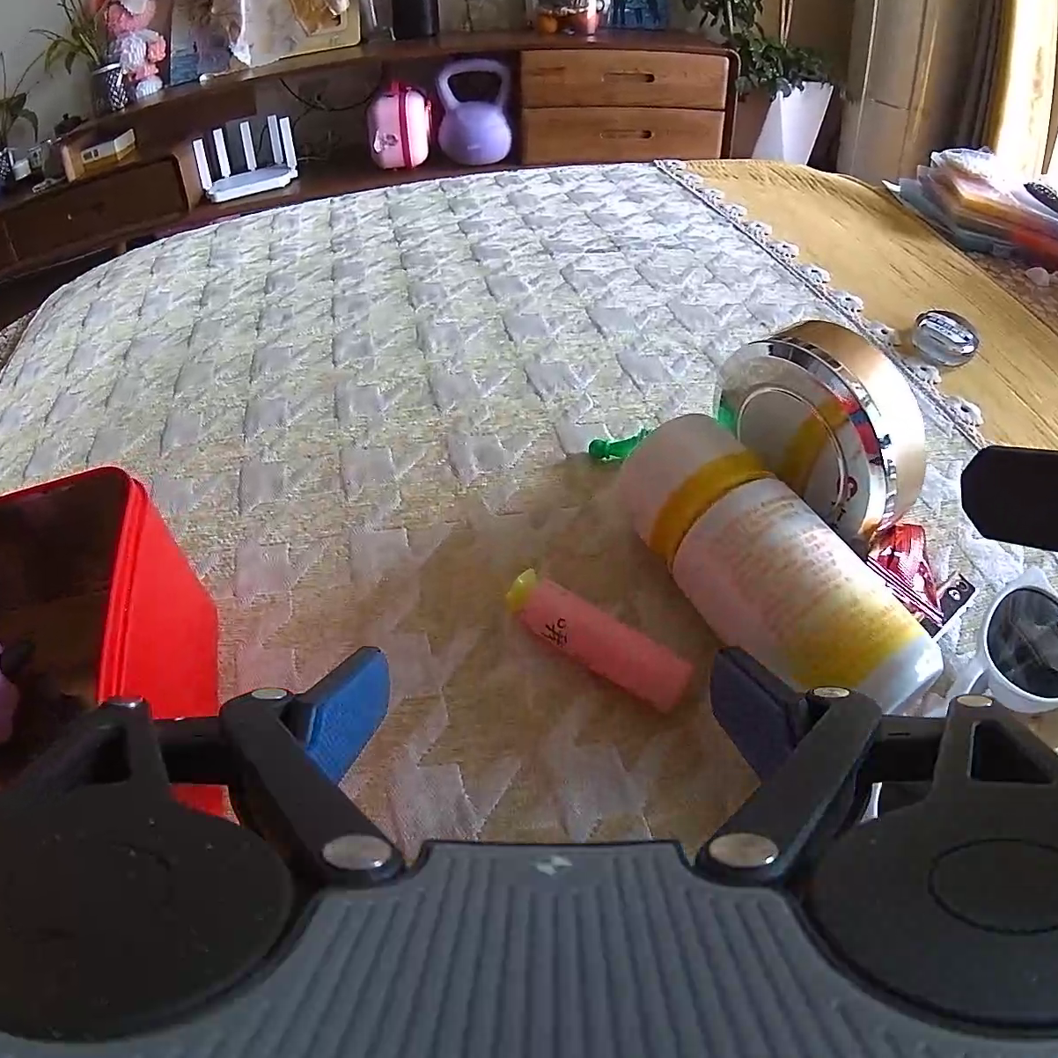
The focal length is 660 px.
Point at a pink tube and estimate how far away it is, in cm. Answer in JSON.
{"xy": [603, 645], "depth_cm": 18.2}
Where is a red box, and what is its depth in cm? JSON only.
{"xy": [154, 619], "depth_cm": 14.9}
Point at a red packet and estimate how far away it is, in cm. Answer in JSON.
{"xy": [907, 562], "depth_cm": 18.5}
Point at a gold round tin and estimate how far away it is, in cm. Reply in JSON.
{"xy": [832, 434], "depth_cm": 17.8}
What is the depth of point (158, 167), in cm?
124.4
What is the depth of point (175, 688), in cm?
15.0
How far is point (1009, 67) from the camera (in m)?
0.986
